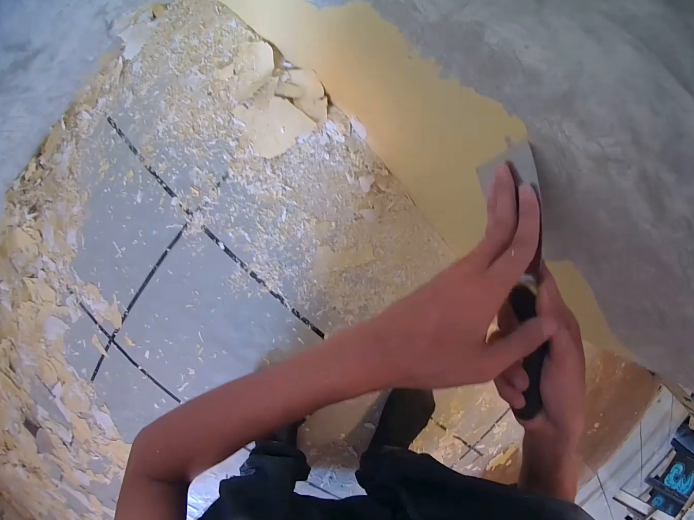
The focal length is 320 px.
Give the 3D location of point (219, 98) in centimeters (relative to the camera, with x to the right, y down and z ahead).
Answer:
(-20.0, -25.0, 41.7)

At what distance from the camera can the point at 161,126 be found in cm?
40.8

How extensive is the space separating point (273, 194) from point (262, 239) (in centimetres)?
6.8

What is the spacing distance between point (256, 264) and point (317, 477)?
1.464 feet

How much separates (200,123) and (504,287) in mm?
469

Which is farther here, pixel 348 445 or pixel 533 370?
pixel 348 445

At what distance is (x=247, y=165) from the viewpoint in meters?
0.44

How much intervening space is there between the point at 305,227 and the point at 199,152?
8.12 inches

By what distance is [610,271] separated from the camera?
18.1 cm

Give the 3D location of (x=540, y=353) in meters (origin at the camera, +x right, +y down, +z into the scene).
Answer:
(0.140, 0.067, 0.192)

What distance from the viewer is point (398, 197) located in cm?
47.4

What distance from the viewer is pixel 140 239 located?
434 millimetres

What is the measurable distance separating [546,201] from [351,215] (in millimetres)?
311

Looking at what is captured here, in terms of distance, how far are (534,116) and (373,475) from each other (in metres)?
0.57

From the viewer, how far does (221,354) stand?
47.2 cm

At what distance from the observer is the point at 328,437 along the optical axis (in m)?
0.52

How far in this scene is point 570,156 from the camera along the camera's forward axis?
0.494ft

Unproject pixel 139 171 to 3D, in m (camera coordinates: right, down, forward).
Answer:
(-0.334, -0.146, 0.414)

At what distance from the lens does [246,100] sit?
1.367ft
